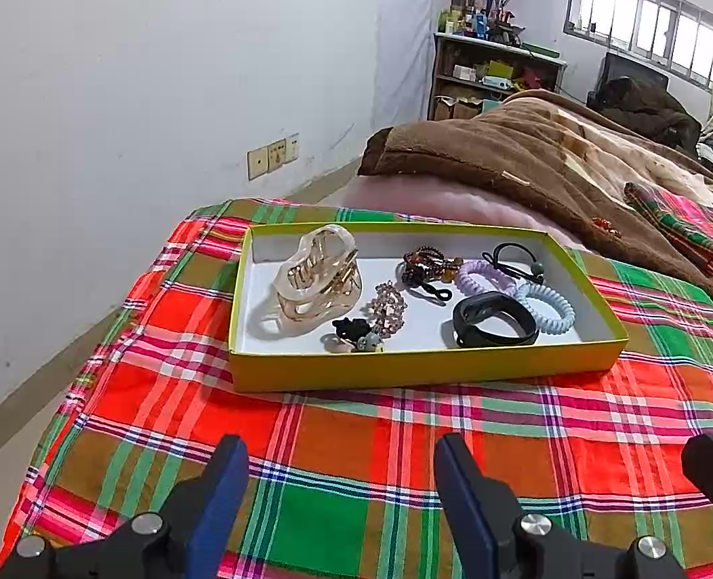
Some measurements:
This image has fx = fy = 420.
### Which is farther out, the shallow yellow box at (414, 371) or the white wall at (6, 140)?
the white wall

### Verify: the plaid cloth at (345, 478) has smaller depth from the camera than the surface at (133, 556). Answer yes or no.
no

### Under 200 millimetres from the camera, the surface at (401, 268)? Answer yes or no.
no

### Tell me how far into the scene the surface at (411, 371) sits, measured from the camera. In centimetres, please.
around 23.9 centimetres

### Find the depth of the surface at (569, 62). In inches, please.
around 80.0 inches

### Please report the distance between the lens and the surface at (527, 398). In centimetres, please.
around 24.9 centimetres

